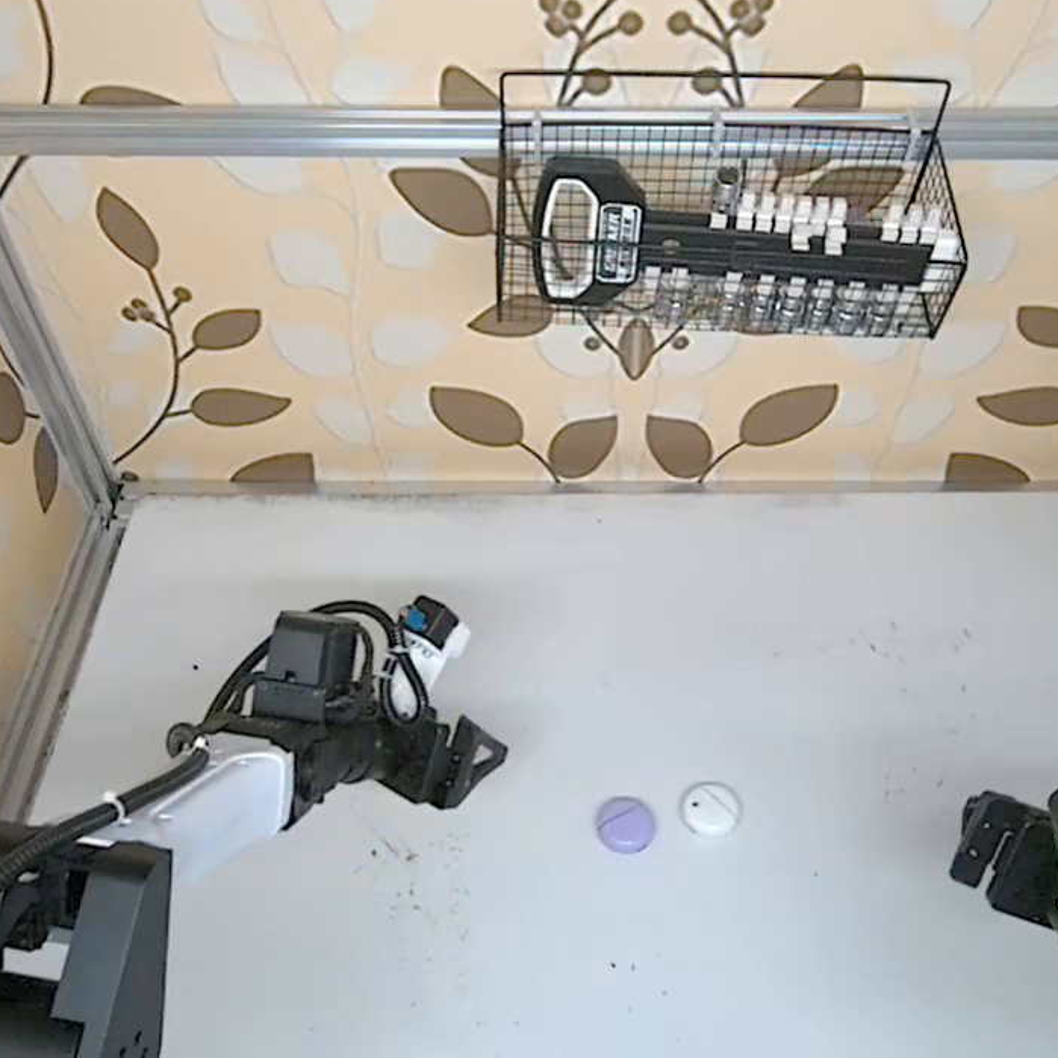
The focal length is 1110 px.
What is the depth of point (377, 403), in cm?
118.2
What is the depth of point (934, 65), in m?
0.904
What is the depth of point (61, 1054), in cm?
46.0
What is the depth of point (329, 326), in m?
1.104
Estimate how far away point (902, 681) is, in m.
1.068
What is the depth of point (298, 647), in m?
0.749
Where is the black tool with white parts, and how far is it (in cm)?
(598, 232), 84.7 cm
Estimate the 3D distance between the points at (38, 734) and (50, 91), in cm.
57.5
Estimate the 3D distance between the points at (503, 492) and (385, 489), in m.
0.134
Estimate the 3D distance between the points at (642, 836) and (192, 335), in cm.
66.0
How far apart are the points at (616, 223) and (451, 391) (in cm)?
38.0
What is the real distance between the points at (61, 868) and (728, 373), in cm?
83.1
